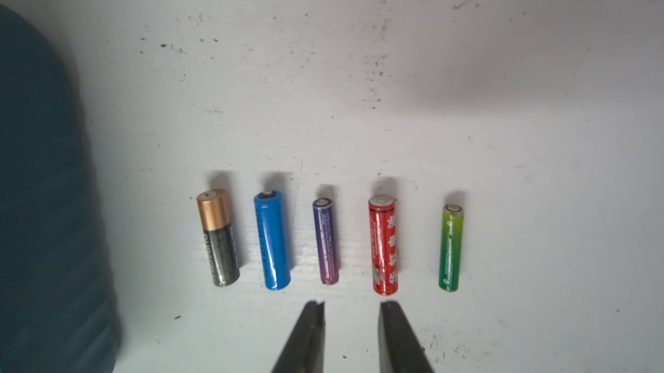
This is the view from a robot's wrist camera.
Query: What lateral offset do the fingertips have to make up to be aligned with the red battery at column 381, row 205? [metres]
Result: Right 0.017 m
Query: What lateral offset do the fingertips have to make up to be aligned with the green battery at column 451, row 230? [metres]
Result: Right 0.052 m
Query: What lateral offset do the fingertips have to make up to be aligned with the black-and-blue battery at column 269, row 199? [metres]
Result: Left 0.038 m
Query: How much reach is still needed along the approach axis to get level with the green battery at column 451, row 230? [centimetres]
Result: 5.6 cm
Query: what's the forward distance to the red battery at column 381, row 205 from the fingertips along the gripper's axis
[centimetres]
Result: 5.8 cm
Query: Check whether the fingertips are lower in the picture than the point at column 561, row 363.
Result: No
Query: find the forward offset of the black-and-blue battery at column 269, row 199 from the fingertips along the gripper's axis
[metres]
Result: 0.062 m
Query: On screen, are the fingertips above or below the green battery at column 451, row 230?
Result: Below
